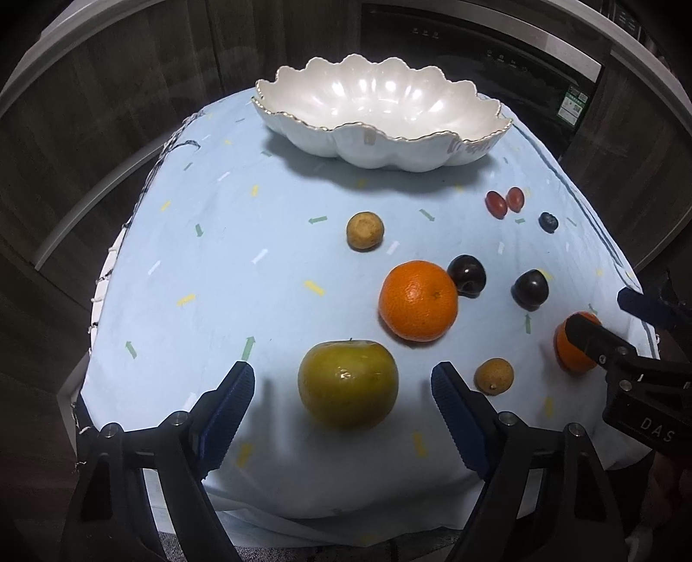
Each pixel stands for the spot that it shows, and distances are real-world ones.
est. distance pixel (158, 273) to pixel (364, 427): 0.19m
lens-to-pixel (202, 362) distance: 0.15m
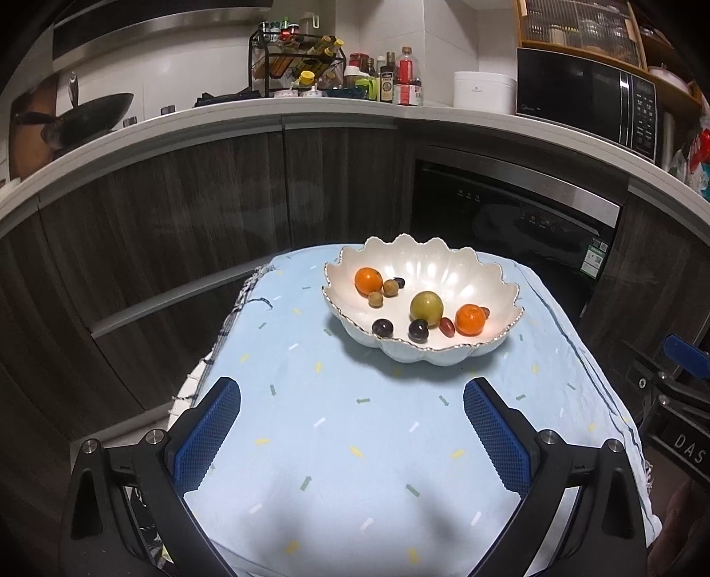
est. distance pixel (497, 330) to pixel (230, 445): 0.35m
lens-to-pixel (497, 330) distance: 0.33m
